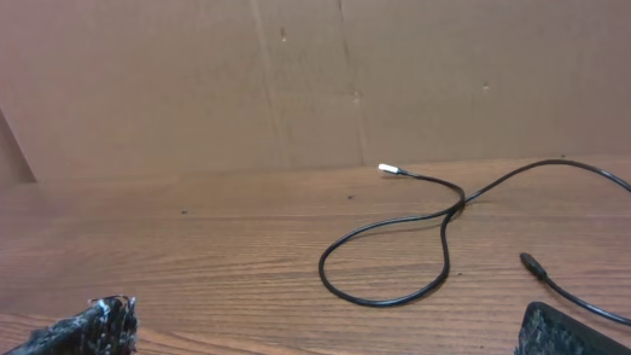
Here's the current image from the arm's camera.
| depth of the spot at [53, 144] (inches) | 34.8 |
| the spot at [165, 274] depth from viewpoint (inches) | 18.7 |
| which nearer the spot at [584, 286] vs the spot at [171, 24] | spot at [584, 286] |
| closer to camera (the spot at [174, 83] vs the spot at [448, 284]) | spot at [448, 284] |
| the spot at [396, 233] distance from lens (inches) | 17.8 |
